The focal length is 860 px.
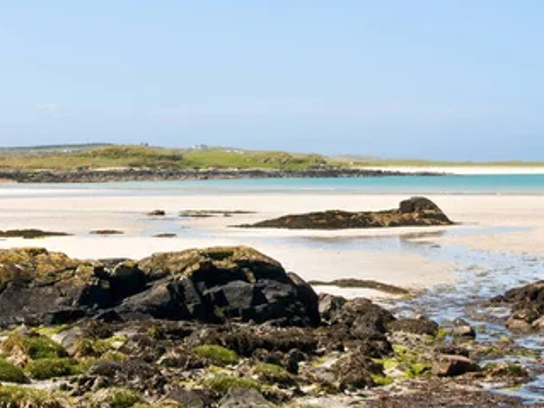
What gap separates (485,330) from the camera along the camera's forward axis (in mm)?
23856

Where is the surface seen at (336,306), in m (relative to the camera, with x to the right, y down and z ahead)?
(1.89, 2.99, 25.39)

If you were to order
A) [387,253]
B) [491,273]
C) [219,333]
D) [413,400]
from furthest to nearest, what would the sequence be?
[387,253]
[491,273]
[219,333]
[413,400]

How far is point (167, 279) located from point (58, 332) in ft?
15.0

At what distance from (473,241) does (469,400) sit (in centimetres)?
3250

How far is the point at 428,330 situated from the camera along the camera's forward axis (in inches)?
906

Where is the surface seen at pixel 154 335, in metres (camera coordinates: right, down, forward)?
(-2.86, 3.19, 21.12)

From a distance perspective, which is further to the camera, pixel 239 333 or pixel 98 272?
pixel 98 272

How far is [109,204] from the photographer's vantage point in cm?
7940

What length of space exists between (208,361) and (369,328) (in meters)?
5.56

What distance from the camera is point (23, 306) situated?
2394 cm

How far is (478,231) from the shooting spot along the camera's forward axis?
177ft

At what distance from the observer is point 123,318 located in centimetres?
2366

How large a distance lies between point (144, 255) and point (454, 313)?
50.4ft

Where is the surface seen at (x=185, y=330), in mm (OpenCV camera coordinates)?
(-2177, 3154, 21724)

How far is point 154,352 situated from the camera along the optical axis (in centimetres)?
1899

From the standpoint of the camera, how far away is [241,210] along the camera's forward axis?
234 feet

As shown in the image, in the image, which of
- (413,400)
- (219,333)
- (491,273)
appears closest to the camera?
(413,400)

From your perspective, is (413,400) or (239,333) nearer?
(413,400)

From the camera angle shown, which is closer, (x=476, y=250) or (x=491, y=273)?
(x=491, y=273)

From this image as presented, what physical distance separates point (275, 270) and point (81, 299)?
19.4 feet

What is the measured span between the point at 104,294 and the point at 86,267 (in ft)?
4.12

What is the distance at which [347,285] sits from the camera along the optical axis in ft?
102
